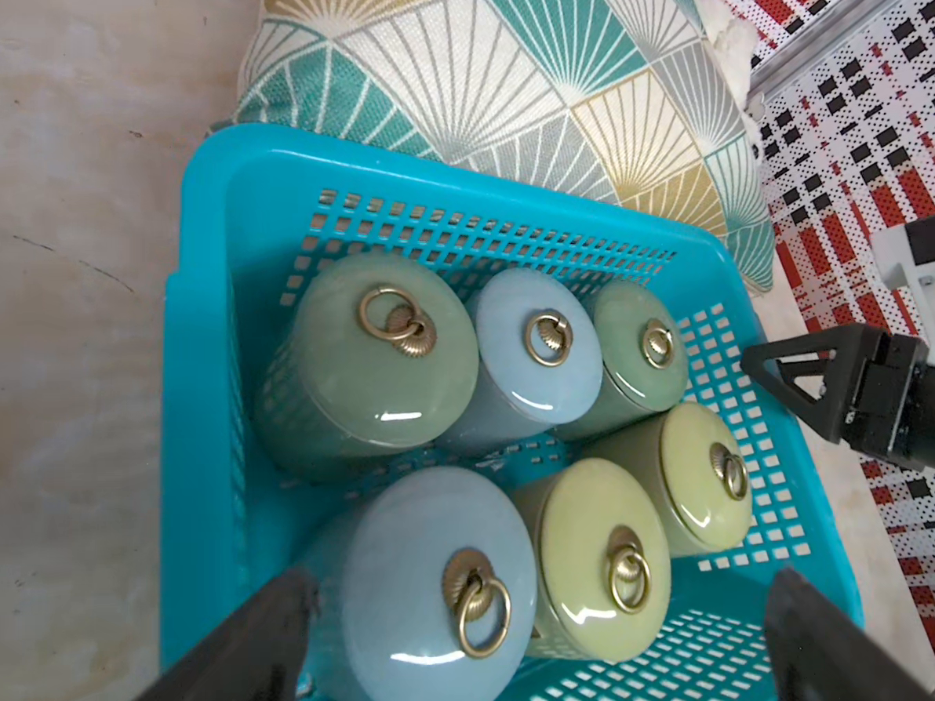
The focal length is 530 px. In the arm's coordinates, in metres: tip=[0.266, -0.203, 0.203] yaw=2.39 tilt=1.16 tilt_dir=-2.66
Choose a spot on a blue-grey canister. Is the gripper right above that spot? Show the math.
Blue-grey canister: pixel (399, 571)
Spot straight below the gripper: (318, 629)
Gap right in the image ≈ 0.019 m
Gap up in the image ≈ 0.016 m
Image right, in the arm's axes = (cos(yaw), sin(yaw)) = (cos(2.39), sin(2.39)) = (-0.731, 0.683)
Image up, in the arm's axes = (-sin(yaw), cos(yaw)) = (-0.683, -0.731)
Move = gap right * image right + gap up * image up = 0.019 * (-0.731, 0.683) + 0.016 * (-0.683, -0.731) = (-0.025, 0.001) m
New position = tip + move = (0.266, -0.203) + (-0.025, 0.001) = (0.241, -0.202) m
Length of the move = sqrt((-0.025)^2 + 0.001^2) = 0.025 m
Lined up (within 0.02 m)? 0.025 >= 0.02, so no
